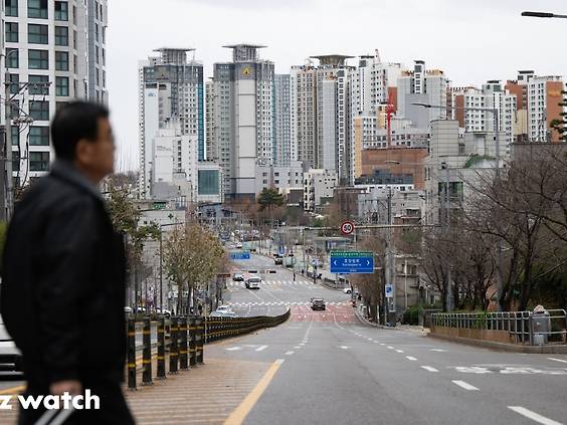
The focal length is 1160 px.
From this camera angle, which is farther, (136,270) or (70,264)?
(136,270)

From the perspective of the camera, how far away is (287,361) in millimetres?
24422

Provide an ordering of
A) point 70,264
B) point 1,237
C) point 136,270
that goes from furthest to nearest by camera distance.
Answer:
1. point 136,270
2. point 1,237
3. point 70,264

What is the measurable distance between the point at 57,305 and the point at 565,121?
41.0 meters

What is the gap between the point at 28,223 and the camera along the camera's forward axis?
4.71 meters

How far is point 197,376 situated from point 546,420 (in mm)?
8695

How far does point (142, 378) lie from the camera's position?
17842 mm

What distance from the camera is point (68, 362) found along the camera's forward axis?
4534 millimetres

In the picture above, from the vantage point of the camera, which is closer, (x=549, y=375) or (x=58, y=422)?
(x=58, y=422)

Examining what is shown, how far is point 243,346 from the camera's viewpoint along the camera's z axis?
3591 centimetres

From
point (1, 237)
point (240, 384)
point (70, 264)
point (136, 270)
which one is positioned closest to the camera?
point (70, 264)

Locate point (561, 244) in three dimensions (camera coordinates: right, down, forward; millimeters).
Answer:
(13367, 1547, 55730)

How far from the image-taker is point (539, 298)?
217ft

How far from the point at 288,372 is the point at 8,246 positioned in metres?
15.7

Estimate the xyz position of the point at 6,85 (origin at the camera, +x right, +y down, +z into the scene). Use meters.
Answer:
(-11.71, -5.35, 48.96)

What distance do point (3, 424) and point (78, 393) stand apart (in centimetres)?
761

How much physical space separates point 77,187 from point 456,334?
158 ft

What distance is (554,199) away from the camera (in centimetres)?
3779

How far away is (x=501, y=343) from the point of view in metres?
38.7

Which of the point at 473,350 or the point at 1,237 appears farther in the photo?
the point at 1,237

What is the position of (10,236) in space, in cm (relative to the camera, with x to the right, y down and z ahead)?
(-113, 10, 478)

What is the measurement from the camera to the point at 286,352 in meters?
30.0

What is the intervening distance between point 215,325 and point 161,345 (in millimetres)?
23775
